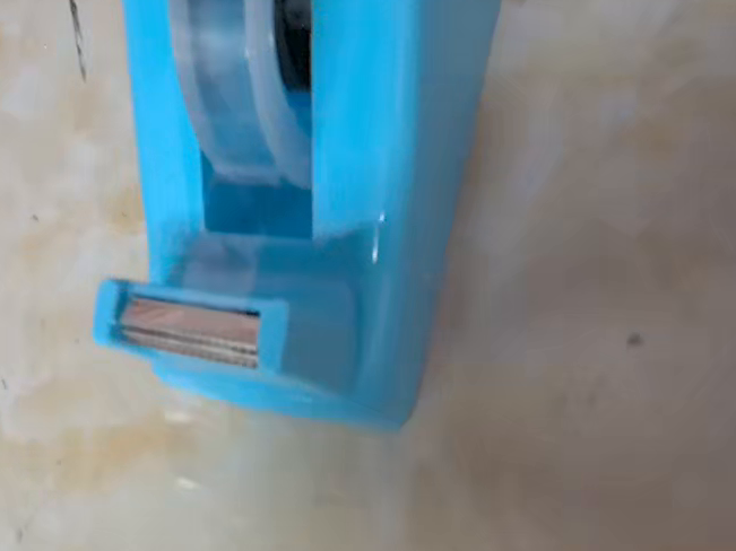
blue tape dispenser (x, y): (310, 88)
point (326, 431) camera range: 149 mm
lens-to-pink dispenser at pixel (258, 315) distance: Not in view
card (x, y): No card in view
